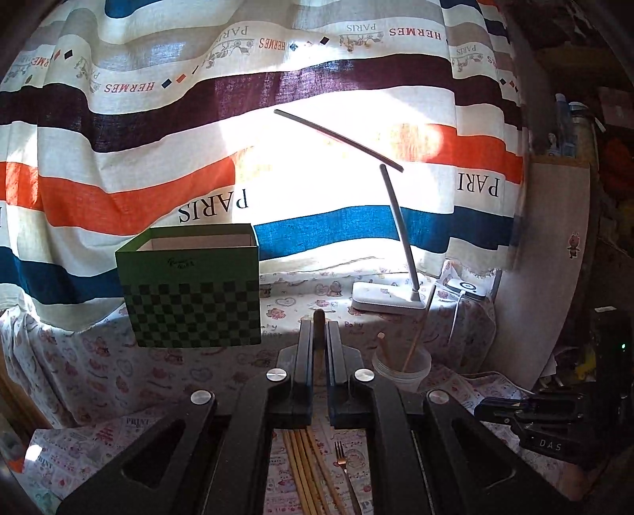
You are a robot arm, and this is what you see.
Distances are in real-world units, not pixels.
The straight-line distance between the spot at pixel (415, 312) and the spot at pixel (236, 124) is 16.2in.
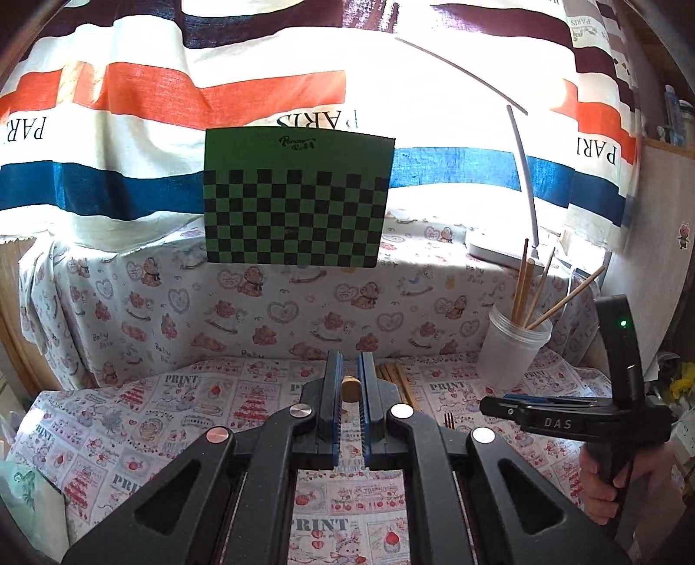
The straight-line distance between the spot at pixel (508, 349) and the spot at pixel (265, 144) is 13.9in.
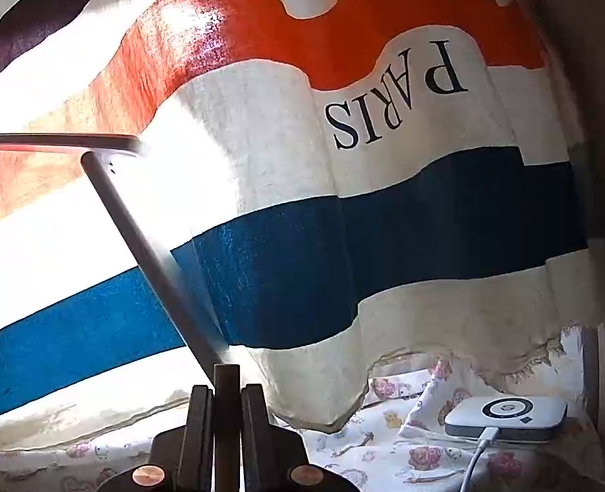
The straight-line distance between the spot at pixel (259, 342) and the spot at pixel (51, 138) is 7.2in.
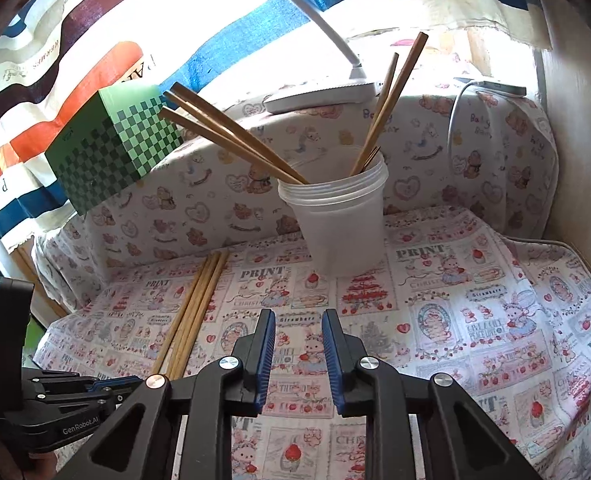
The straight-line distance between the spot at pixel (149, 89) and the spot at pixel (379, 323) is 16.3in.
